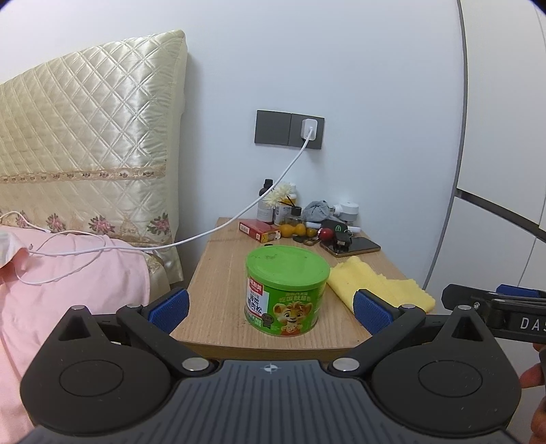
Q1. Could you estimate how far point (x=134, y=339) is from the camera, in meters? Answer in JSON.
A1. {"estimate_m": 0.072}

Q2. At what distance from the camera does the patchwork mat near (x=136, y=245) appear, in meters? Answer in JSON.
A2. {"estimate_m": null}

Q3. Where in the image do you see a yellow cloth, and how far from the camera (in meters)? Answer in JSON.
A3. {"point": [375, 285], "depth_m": 0.361}

Q4. Depth estimate for the wooden bedside table near (x=218, y=273), please. Use meters. Answer in JSON.
A4. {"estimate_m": 0.406}

Q5. Looking at this photo, what's the depth of point (x=418, y=201), in meters? Answer in JSON.
A5. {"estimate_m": 0.669}

Q6. Point to the green round can, then give the depth in meters. Answer in JSON.
A6. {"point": [286, 290], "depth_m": 0.262}

Q7. Estimate the distance between the camera and the red box. Use meters. Answer in JSON.
A7. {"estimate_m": 0.546}

